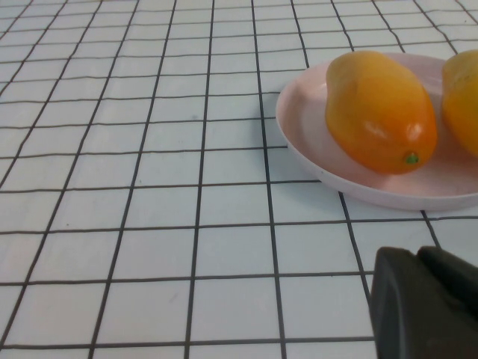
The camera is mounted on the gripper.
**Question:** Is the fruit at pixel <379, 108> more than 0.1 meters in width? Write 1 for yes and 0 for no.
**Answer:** 0

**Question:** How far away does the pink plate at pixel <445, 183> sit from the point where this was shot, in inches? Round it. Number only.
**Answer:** 12

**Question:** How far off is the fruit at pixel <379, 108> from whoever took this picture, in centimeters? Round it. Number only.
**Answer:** 28

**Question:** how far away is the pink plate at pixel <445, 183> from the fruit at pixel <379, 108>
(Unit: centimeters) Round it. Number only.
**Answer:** 7

